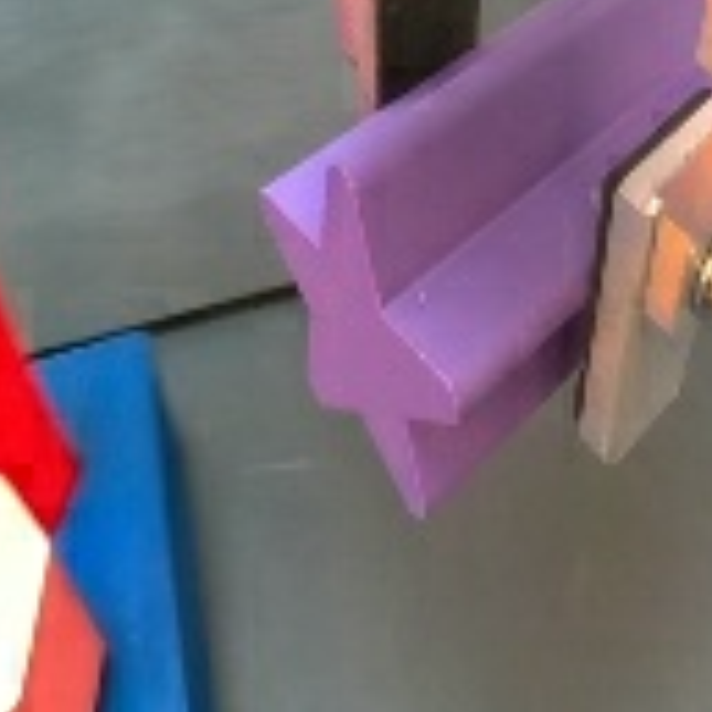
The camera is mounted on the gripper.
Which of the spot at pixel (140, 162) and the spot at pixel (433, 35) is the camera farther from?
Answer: the spot at pixel (140, 162)
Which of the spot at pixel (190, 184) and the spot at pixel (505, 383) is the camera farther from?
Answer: the spot at pixel (190, 184)
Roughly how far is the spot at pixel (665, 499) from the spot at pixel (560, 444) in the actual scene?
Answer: 4.5 centimeters
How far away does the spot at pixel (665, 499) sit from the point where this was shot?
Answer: 32.6 centimeters
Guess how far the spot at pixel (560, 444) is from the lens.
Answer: 34.5 centimeters
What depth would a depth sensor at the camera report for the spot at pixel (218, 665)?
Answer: 31.1 centimeters
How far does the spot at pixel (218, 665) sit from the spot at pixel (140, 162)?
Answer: 16.6 centimeters
